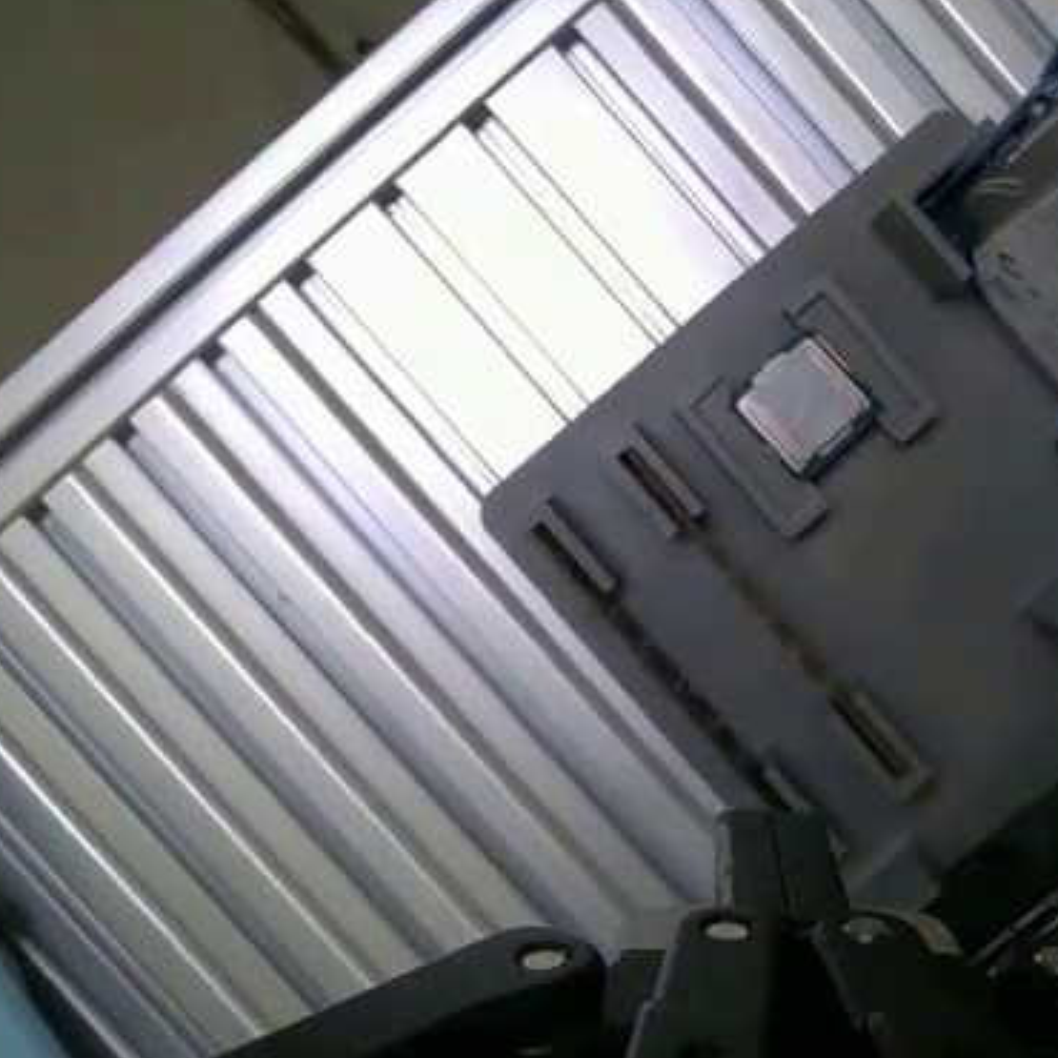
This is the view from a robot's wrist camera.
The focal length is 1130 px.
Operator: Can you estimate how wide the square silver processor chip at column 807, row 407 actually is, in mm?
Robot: About 35 mm.
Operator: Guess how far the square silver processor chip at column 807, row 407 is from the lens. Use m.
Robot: About 0.359 m.
